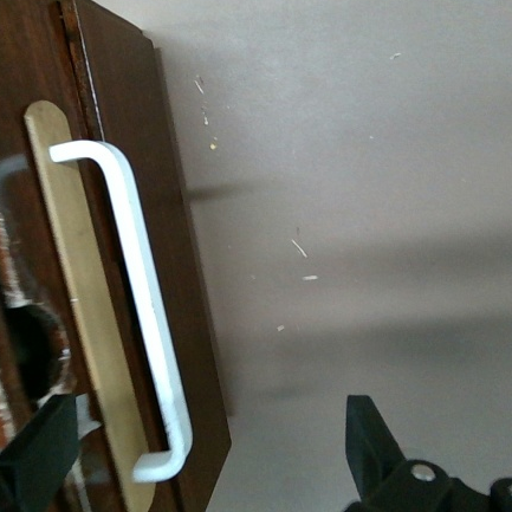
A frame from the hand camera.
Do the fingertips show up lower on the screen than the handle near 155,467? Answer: no
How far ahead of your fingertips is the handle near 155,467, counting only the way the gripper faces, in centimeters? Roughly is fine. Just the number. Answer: 5
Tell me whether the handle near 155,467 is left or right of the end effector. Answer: left
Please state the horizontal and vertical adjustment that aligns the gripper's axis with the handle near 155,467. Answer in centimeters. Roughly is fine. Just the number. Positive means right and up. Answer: (-3, -5)
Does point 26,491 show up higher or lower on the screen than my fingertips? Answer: lower
